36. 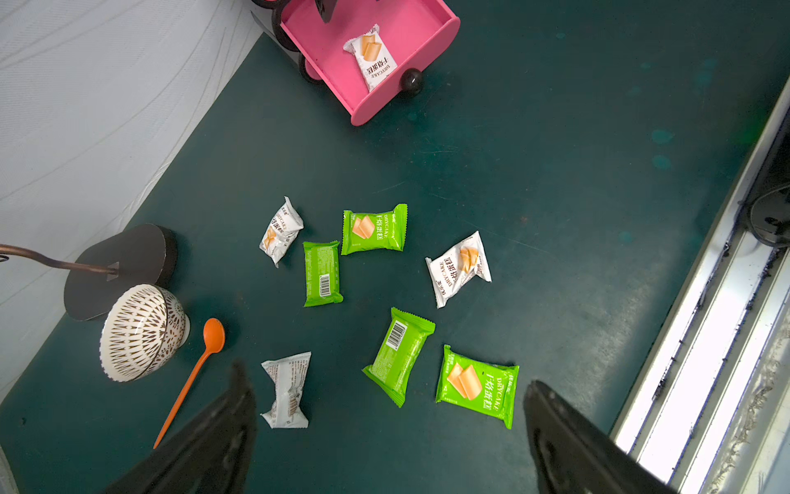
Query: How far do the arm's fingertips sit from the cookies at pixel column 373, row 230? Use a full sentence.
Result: Measured at the fingertips, my distance to the cookies at pixel column 373, row 230 is 24.6cm.
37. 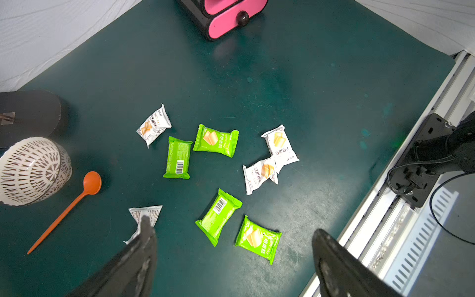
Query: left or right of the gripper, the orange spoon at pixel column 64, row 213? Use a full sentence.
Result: With respect to the fingers, the orange spoon at pixel column 64, row 213 is located on the left.
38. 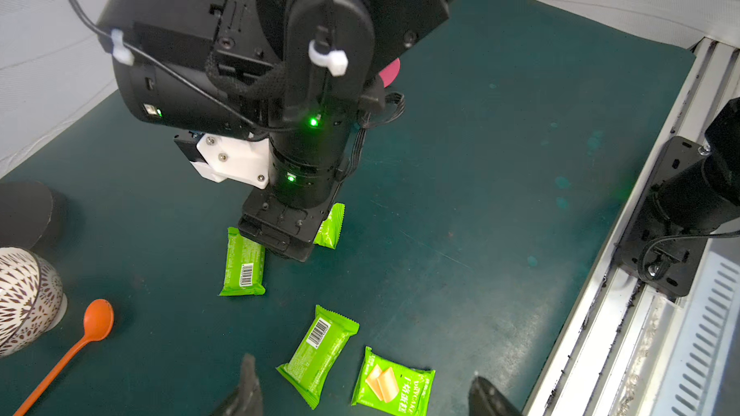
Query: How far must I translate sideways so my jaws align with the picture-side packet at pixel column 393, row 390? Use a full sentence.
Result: The sideways correction needed to align the end effector with the picture-side packet at pixel column 393, row 390 is 2.7cm right.
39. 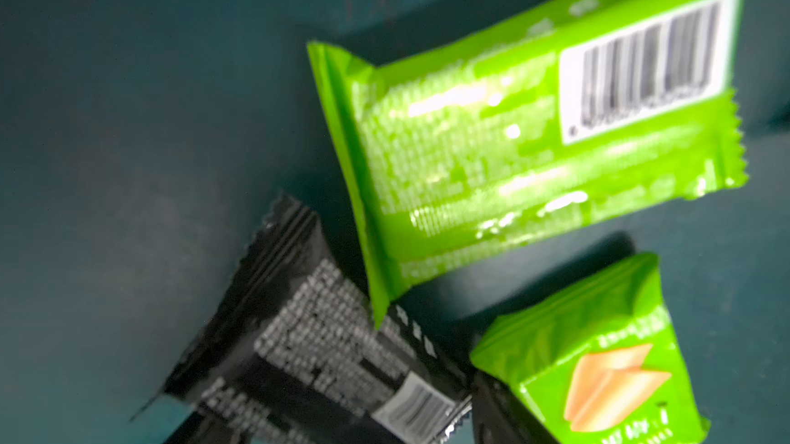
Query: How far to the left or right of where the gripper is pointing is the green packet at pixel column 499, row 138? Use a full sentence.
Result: Centering the tool tip on the green packet at pixel column 499, row 138 calls for a sideways translation of 2.3cm right.
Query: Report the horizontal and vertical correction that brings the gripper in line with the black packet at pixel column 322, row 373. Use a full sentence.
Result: To line the gripper up with the black packet at pixel column 322, row 373, it should move 0.9cm left and 2.6cm up.
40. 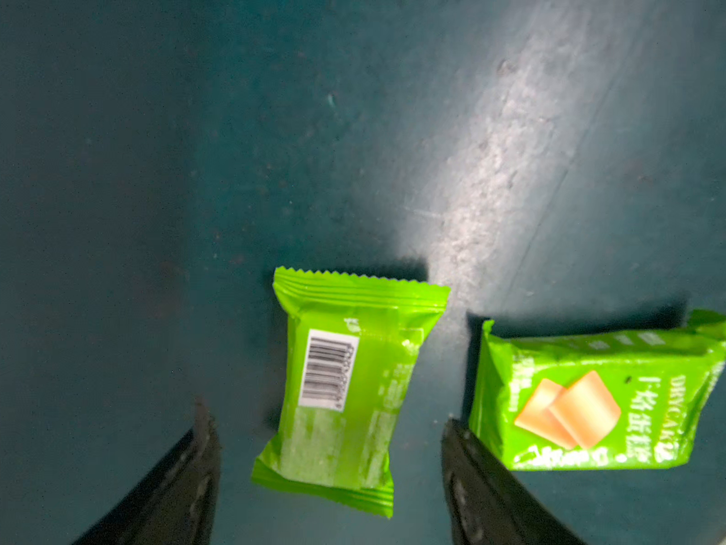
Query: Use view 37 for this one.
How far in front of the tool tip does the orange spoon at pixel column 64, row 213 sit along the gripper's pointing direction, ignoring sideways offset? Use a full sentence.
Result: Looking down the gripper's axis, the fingertips are behind the orange spoon at pixel column 64, row 213 by 16.5cm.
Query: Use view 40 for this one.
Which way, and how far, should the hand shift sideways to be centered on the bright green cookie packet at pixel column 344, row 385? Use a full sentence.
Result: To line the gripper up with the bright green cookie packet at pixel column 344, row 385, it needs to move 0.4cm right.
